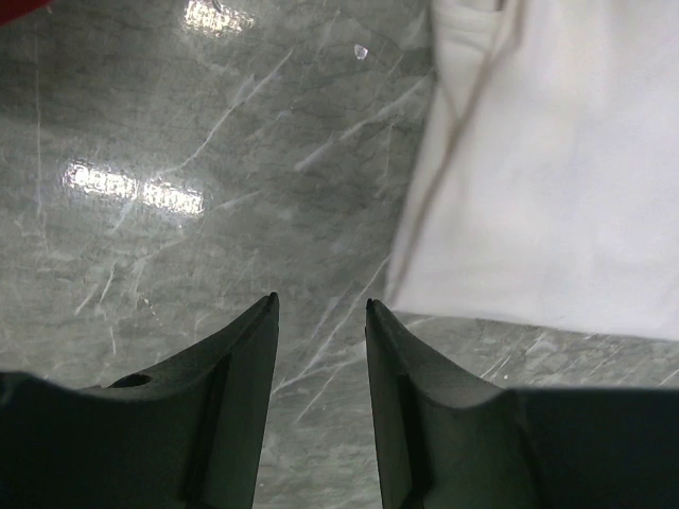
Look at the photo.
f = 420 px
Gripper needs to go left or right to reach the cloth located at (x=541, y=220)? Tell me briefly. Right, I think.
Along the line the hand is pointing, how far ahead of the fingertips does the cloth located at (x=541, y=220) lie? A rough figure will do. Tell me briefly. Around 106 mm forward.
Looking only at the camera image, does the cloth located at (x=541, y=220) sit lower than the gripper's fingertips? No.
